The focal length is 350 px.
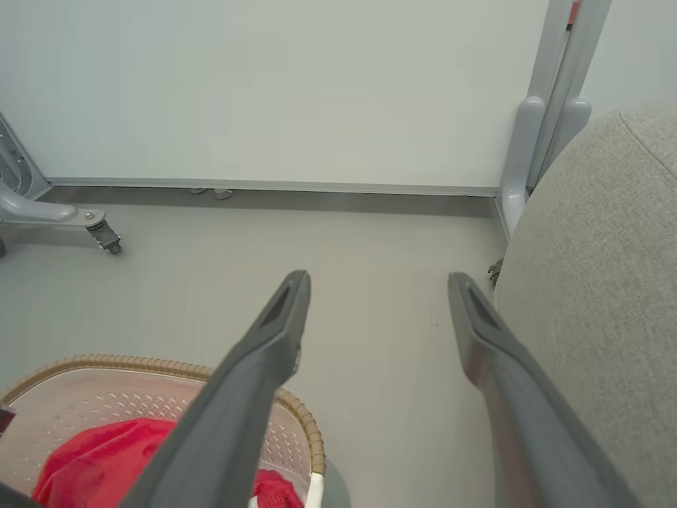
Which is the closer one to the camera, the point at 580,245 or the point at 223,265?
the point at 580,245

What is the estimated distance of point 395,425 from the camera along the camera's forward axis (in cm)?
39.4

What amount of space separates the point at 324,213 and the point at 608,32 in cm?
53.0

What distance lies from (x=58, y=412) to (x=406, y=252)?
49.0 cm

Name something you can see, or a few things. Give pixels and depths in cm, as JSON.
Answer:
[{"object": "seat", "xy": [676, 281], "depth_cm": 13.6}, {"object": "grey frame leg", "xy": [21, 207], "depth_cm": 64.4}, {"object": "pale wall", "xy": [267, 91], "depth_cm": 55.7}]

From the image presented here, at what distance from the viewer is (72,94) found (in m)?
0.617

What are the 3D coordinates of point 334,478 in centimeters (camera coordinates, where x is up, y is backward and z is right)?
(-23.7, -36.4, -0.4)

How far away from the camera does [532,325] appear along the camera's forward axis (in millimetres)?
245

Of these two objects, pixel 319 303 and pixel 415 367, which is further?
pixel 319 303

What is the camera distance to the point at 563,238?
0.721 feet

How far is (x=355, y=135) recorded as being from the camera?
0.579 metres

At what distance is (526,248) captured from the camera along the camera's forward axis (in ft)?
0.932

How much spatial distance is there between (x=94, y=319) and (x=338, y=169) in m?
0.466

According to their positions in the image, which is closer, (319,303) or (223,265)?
(319,303)

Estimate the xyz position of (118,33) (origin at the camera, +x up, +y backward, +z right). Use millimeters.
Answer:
(335, -534, -333)

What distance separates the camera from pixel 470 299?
93 mm

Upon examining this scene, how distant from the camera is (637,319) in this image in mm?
145

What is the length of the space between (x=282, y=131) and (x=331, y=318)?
327 millimetres
